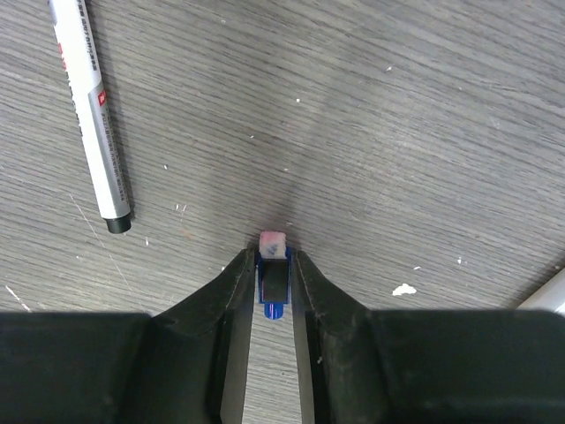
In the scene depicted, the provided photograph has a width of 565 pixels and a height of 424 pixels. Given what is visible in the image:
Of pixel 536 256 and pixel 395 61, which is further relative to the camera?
pixel 536 256

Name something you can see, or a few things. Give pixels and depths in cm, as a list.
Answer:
- small blue cap (272,286): 14.0 cm
- black pen (89,106): 11.5 cm

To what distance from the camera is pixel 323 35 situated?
0.114m

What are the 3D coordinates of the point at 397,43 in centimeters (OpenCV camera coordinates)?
(4.0, -5.8, 11.5)

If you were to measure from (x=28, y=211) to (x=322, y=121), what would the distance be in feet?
0.409

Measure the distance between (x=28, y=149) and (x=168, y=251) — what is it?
6.5 cm

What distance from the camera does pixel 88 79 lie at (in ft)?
0.368

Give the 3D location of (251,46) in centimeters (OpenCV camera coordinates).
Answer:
(-0.9, -5.7, 11.5)

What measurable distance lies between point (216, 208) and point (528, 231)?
0.132 m

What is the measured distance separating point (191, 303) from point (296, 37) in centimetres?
9.0

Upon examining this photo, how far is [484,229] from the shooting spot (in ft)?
0.476

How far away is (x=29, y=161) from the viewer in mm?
133

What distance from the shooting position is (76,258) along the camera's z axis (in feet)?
0.498

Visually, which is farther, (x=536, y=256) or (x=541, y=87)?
(x=536, y=256)

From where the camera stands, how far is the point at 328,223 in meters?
0.144

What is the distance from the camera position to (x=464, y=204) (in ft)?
0.460

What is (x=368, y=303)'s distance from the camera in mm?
162

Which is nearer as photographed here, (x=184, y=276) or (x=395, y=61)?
(x=395, y=61)
